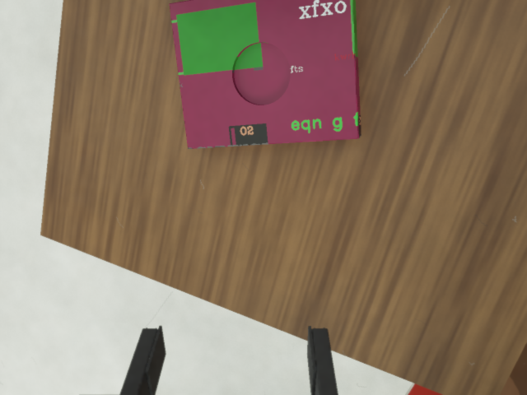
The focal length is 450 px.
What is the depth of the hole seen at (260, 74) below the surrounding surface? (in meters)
0.003 metres.

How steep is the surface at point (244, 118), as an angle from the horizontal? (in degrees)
0 deg.

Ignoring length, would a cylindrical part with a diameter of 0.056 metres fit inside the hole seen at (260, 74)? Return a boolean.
False

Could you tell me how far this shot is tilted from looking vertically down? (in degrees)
22 deg.

